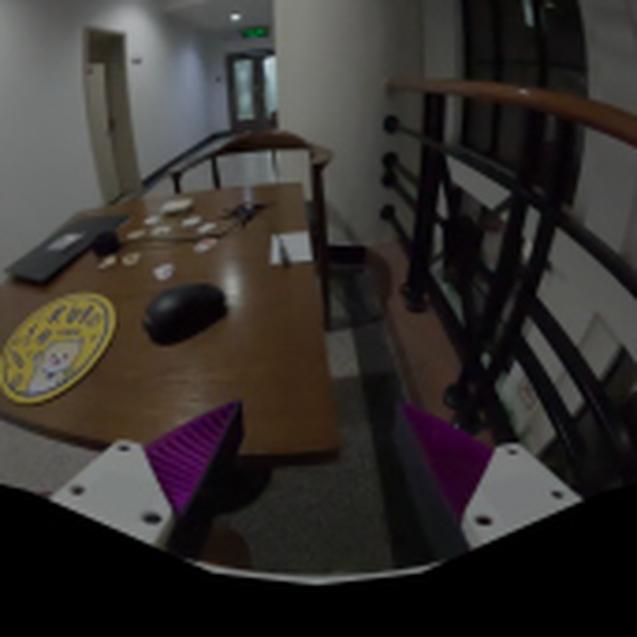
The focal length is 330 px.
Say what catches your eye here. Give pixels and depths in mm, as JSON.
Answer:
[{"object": "white sheet", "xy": [288, 247], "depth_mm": 515}, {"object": "white column", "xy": [340, 24], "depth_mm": 1044}, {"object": "dark mouse", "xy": [184, 314], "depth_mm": 353}, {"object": "long wooden table", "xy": [255, 340], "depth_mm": 351}]

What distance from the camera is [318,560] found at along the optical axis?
764 millimetres

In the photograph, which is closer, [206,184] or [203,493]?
[203,493]

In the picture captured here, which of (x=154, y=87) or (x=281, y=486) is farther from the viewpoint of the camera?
(x=154, y=87)

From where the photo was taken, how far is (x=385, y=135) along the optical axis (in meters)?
1.42

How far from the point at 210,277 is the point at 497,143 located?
5372mm

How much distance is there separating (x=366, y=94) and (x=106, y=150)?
122.85 inches

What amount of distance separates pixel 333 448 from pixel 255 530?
0.83 metres

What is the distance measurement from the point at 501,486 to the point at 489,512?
14mm

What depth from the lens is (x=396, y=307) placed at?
143.6cm

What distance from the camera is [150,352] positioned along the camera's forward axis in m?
0.33

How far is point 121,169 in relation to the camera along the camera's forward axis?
308.8 centimetres

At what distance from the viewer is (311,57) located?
1227 mm

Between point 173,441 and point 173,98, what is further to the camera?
point 173,98

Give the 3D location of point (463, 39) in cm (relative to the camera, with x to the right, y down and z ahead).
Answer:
(267.8, -494.7, 371.9)

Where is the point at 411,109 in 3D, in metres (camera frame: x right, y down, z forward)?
(0.477, -1.041, 1.353)

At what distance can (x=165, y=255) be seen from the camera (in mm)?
510

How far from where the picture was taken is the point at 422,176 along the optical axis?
1.07 metres
